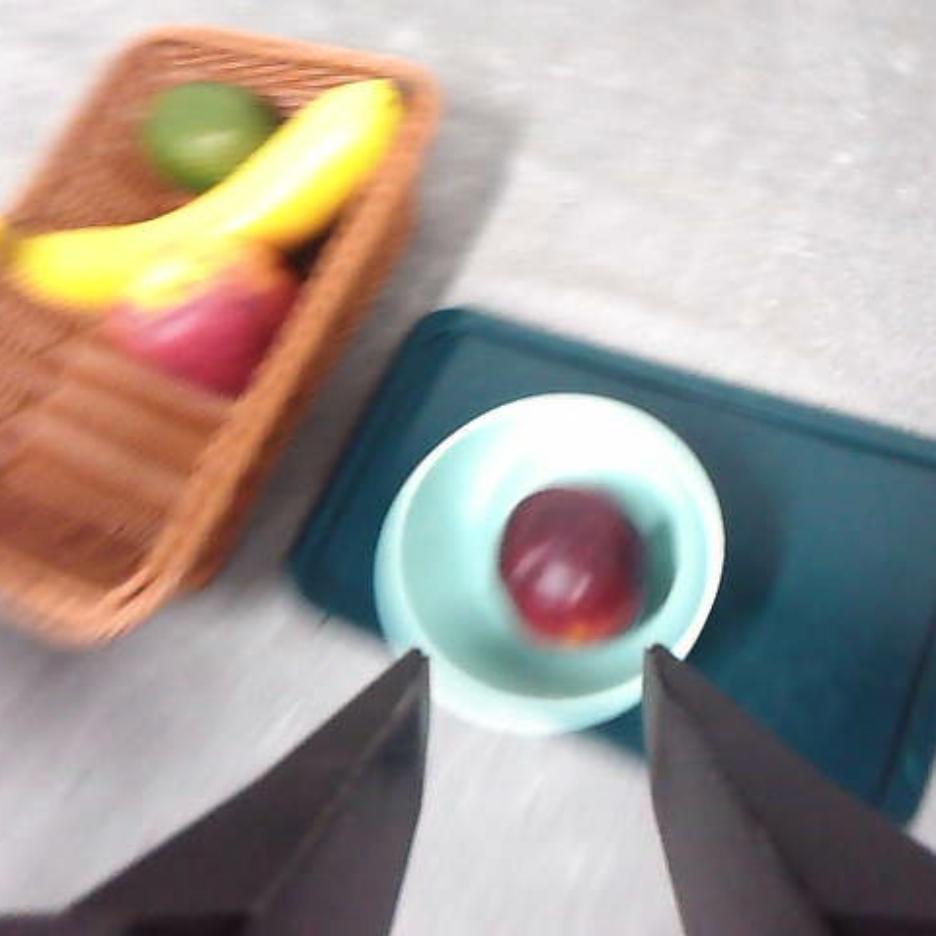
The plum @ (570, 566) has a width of 50 millimeters.
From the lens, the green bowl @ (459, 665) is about 313 millimeters away.
